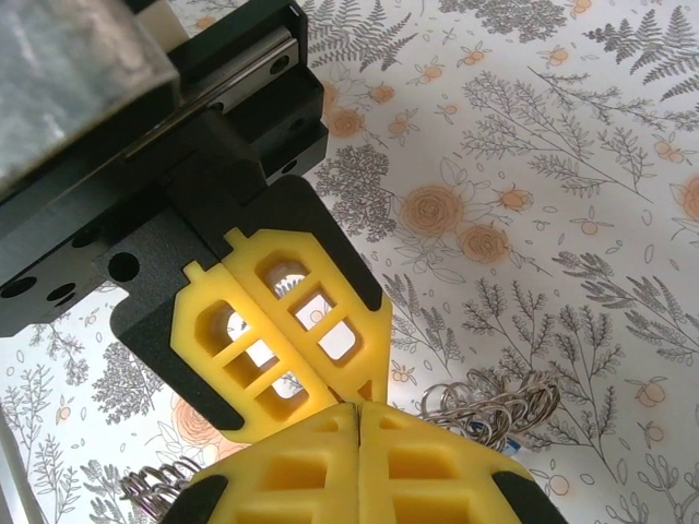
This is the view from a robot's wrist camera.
Which one is closer up, pixel (661, 277) or pixel (375, 356)? pixel (375, 356)
Which one is closer up, pixel (585, 423) or pixel (287, 195)? pixel (287, 195)
Which one is closer up, pixel (142, 356) or pixel (317, 93)? pixel (142, 356)
I'd like the distance from the camera to pixel (437, 406). Report lengths in inches. 9.4
Between pixel (142, 356) and pixel (437, 406), how far is it? Report lengths in inches. 7.2
what's the real distance pixel (287, 195) to pixel (585, 423)
Report lengths in inches. 8.2
How far do you reckon pixel (661, 277) is from pixel (375, 356)? Report lengths in inches. 8.5
